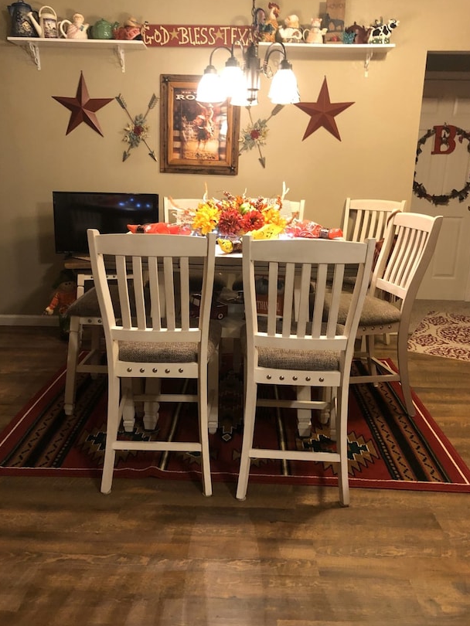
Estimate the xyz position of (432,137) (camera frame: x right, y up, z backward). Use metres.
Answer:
(1.82, 1.62, -4.72)

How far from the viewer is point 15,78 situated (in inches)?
142

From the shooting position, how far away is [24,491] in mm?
2009

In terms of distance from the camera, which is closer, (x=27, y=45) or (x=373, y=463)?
(x=373, y=463)

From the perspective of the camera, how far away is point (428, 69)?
4537mm

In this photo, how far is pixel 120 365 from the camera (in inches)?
76.8

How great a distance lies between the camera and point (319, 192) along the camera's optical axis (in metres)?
3.78

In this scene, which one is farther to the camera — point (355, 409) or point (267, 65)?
point (267, 65)

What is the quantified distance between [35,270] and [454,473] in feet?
10.6

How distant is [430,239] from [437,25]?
200 cm

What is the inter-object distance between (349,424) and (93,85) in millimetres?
2879

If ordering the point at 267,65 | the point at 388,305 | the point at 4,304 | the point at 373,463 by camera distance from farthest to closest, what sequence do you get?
the point at 4,304 → the point at 267,65 → the point at 388,305 → the point at 373,463

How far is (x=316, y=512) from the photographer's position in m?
1.94

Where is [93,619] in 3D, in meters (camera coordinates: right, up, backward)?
(-0.40, -0.88, -1.46)

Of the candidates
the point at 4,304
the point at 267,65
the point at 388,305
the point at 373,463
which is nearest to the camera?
the point at 373,463

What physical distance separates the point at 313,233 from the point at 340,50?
1673mm

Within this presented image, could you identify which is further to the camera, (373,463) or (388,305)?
(388,305)

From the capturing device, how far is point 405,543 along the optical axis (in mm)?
1787

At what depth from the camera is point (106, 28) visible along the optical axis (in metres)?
3.41

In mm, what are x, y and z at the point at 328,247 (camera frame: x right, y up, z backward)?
(310, 217, -1707)

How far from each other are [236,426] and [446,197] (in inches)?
136

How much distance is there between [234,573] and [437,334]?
2971 millimetres

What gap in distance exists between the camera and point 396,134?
365 centimetres
